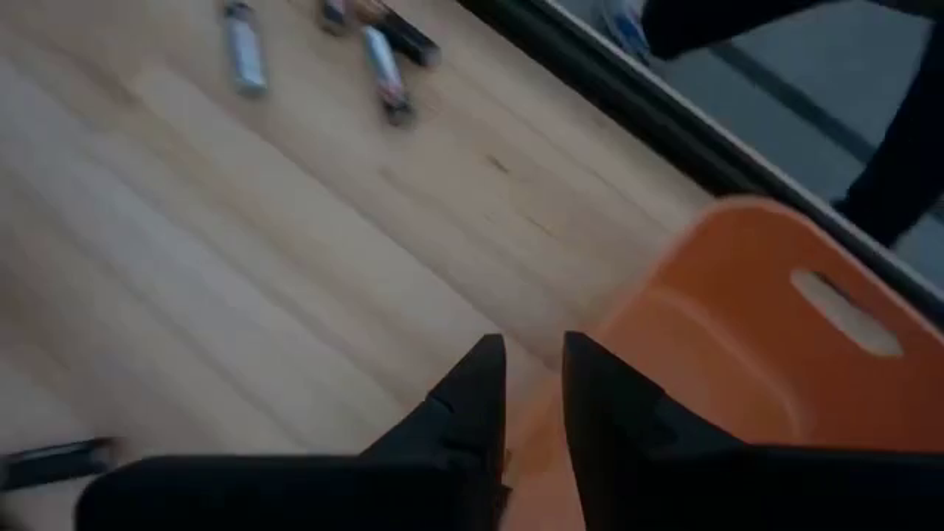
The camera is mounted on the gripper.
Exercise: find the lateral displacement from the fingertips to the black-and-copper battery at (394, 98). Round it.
Left by 5 centimetres.

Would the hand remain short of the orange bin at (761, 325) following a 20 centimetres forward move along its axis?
No.

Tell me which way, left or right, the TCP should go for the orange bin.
Right.

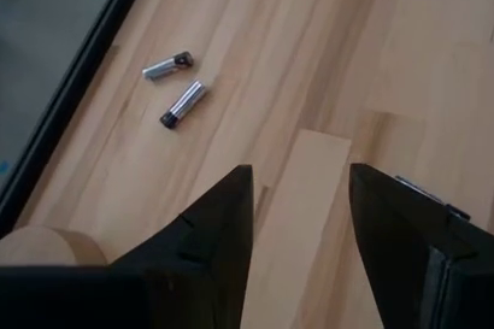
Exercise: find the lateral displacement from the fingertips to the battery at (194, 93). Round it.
Left by 7 centimetres.

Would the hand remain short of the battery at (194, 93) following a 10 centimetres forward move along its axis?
Yes.

